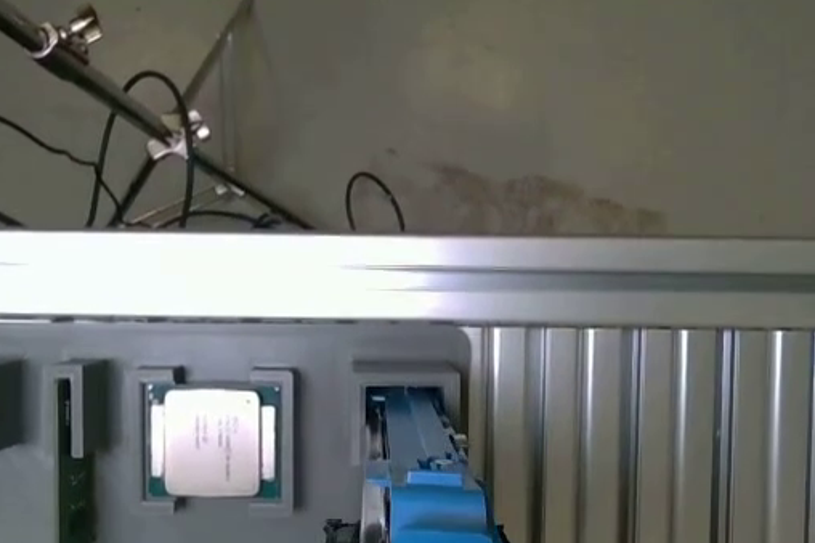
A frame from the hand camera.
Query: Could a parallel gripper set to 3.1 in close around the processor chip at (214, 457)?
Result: Yep
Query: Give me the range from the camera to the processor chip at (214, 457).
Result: Looks like 24.7 cm.
